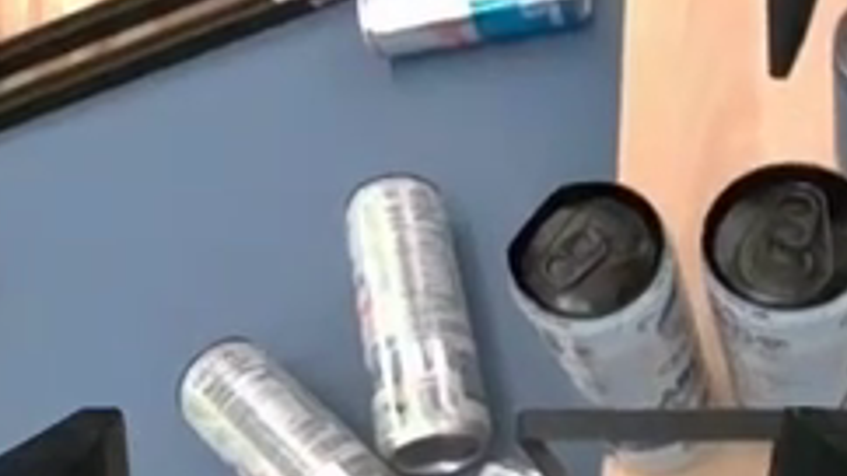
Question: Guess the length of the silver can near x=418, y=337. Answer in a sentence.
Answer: I'd put the silver can near x=418, y=337 at 16.2 centimetres.

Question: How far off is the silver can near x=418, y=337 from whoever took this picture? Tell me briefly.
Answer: Around 57.2 centimetres.

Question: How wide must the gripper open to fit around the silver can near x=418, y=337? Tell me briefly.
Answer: roughly 5.4 centimetres

